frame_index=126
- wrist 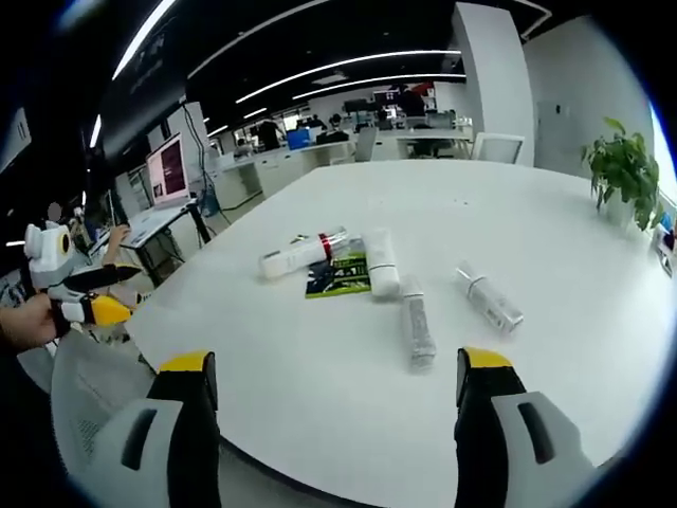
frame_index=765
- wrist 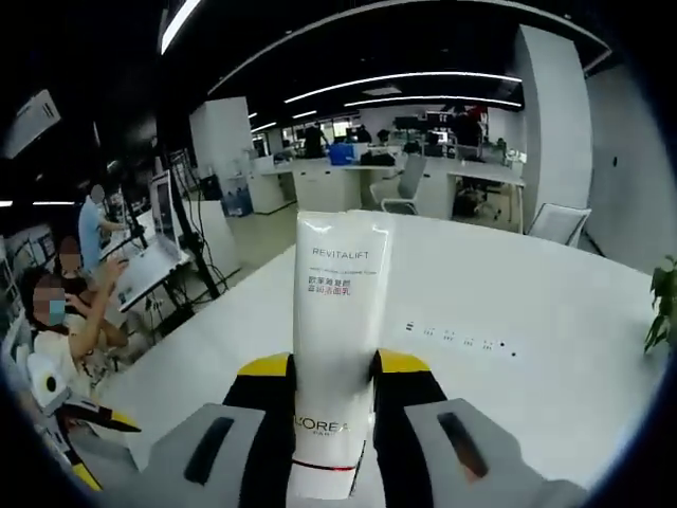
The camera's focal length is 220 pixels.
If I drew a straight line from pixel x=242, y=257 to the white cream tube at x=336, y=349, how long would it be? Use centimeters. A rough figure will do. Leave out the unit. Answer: 254
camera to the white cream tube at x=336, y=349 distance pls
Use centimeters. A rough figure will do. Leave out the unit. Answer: 9
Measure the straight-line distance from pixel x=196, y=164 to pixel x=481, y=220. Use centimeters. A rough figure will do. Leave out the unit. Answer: 569
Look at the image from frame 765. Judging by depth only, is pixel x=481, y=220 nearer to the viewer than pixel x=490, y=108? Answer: Yes
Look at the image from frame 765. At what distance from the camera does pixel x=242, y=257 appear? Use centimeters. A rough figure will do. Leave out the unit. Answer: 240
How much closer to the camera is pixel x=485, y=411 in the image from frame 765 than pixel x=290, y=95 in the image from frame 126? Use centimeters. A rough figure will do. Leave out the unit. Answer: 450
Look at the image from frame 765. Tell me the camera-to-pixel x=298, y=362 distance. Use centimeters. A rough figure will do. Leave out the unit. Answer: 10
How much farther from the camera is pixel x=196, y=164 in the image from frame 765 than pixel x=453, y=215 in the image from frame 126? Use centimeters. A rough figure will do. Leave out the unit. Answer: 374
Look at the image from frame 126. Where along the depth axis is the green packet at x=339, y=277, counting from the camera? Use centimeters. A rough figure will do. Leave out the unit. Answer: 36
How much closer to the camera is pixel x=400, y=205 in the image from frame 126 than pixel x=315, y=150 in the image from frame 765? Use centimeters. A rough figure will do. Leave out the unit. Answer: 384
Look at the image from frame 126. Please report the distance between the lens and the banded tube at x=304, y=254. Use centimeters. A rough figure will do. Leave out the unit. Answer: 39
